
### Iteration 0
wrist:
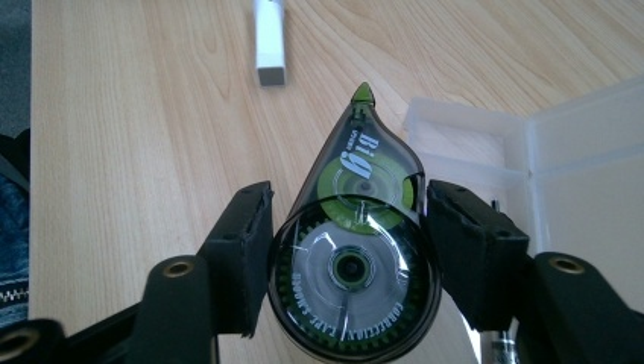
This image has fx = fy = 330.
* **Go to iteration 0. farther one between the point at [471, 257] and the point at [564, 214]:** the point at [564, 214]
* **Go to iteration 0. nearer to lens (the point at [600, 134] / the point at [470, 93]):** the point at [600, 134]

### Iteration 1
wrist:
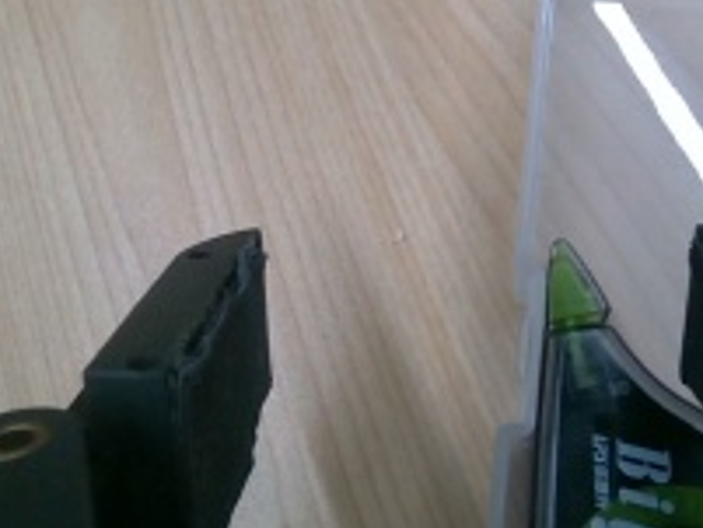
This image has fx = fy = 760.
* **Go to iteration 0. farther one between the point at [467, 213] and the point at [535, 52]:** the point at [535, 52]

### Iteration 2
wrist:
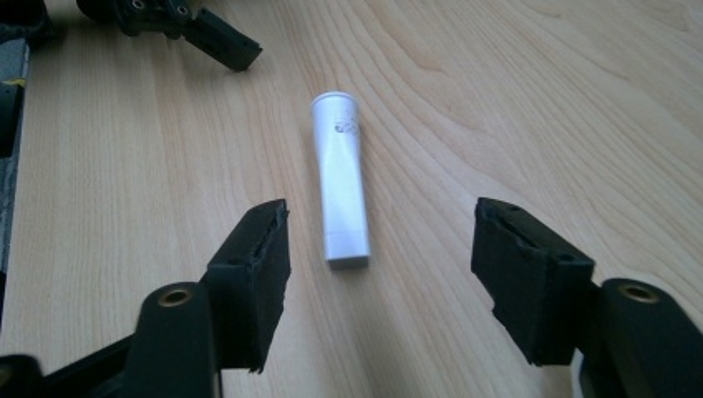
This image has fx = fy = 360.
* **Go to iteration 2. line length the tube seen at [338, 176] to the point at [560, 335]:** 114 millimetres

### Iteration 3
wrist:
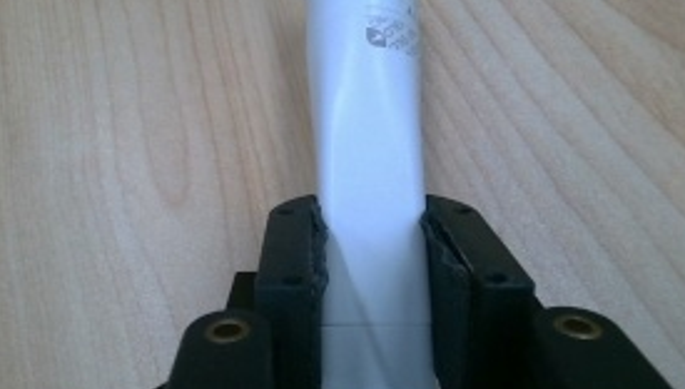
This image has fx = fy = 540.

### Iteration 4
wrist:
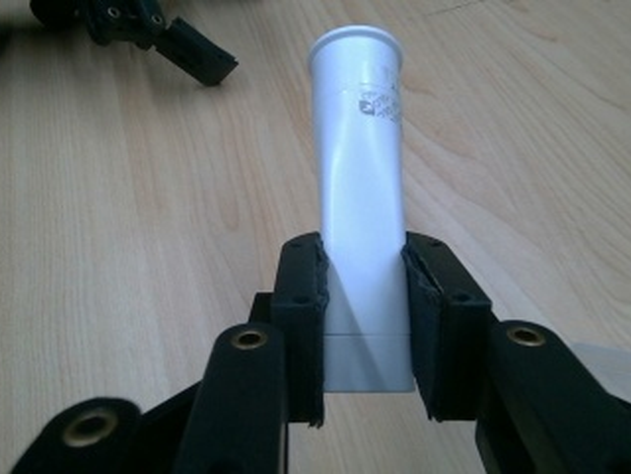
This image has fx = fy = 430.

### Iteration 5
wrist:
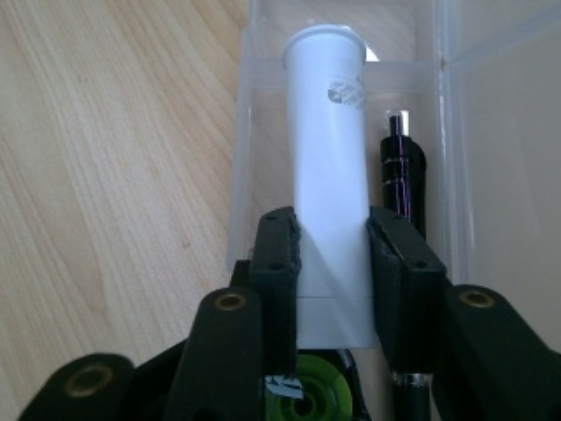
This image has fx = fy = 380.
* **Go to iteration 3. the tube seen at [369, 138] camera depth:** 83 millimetres
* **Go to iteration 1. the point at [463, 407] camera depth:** 121 millimetres
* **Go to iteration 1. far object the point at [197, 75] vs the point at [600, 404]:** the point at [197, 75]
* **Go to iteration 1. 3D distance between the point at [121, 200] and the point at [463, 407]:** 71 millimetres
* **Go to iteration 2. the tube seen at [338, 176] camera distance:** 168 millimetres
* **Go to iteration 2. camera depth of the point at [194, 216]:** 185 millimetres
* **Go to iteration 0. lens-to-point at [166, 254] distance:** 178 millimetres
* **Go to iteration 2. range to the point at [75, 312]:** 165 millimetres
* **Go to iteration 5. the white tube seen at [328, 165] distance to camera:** 82 millimetres
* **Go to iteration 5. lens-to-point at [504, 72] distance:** 151 millimetres
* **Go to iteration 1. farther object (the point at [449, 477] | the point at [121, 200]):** the point at [121, 200]
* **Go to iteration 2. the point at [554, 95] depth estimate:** 212 millimetres
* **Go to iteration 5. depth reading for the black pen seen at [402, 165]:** 135 millimetres
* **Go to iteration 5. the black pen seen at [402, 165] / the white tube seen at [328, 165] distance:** 63 millimetres
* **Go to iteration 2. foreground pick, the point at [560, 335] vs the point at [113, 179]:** the point at [560, 335]
